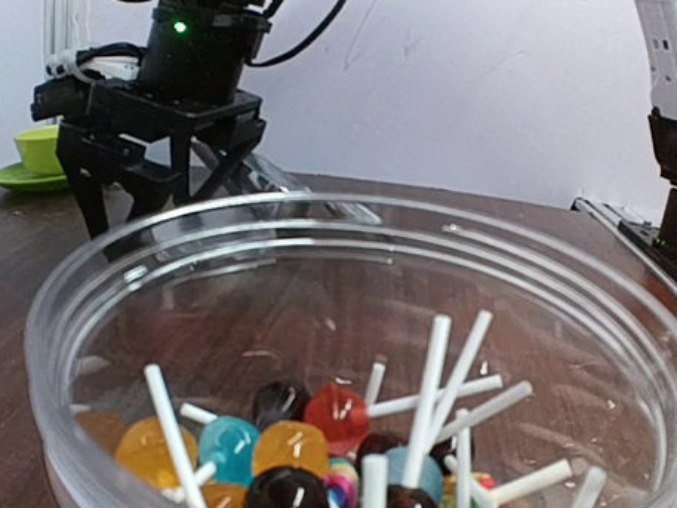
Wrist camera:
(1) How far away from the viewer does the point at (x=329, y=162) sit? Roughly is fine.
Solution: 64 centimetres
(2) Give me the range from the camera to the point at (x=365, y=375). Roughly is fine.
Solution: 21 centimetres
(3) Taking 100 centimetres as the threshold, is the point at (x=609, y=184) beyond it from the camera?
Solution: No
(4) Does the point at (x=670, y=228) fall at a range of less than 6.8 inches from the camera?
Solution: No
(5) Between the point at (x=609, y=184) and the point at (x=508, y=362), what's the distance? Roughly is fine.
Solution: 48 centimetres
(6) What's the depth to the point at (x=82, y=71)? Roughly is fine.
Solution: 25 centimetres
